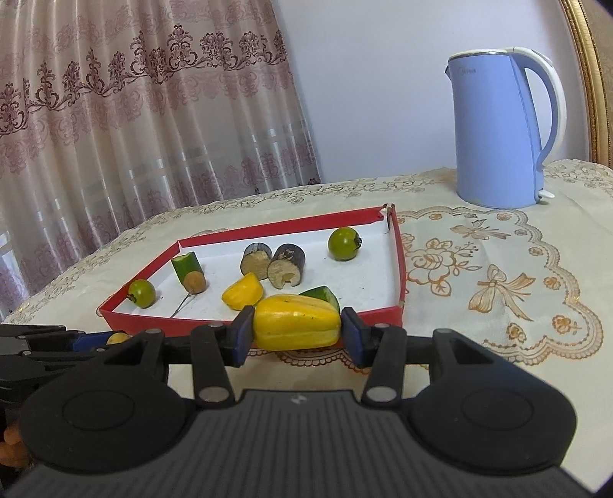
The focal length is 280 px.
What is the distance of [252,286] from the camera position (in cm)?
26.4

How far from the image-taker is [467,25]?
63.2 cm

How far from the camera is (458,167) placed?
0.398m

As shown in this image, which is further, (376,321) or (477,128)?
(477,128)

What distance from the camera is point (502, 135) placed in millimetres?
296

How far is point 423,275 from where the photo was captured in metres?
0.248

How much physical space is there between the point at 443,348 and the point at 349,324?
4.7 cm

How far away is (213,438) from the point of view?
42mm

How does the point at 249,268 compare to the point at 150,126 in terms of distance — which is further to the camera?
the point at 150,126

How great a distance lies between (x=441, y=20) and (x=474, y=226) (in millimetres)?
917

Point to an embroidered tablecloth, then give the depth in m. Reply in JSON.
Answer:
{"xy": [479, 276], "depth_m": 0.218}

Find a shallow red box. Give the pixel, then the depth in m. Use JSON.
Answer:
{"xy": [123, 318], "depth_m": 0.248}

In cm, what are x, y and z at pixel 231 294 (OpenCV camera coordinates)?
(-6.3, 5.0, 26.4)

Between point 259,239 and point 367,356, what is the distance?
1.003ft

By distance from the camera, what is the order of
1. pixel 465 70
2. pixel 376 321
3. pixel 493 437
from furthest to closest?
pixel 465 70 → pixel 376 321 → pixel 493 437

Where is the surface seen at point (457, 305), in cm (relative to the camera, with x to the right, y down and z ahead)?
(12.7, 5.1, 19.8)

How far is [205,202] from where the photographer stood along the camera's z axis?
1.156 meters

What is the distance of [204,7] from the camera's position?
0.905 metres

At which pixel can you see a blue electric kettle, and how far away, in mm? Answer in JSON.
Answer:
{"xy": [502, 126], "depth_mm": 292}

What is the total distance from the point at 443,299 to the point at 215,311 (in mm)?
215
